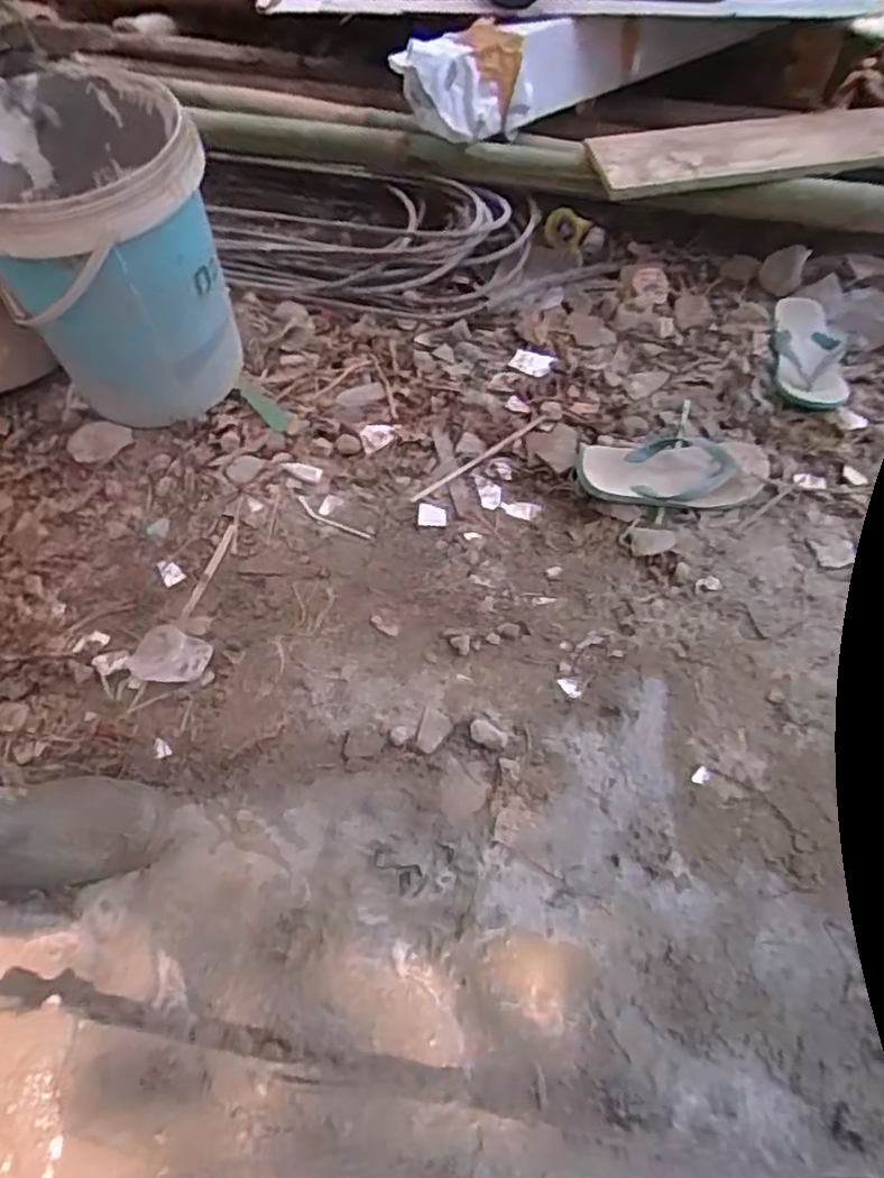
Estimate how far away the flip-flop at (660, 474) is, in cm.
102.2
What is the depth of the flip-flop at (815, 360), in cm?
114.7
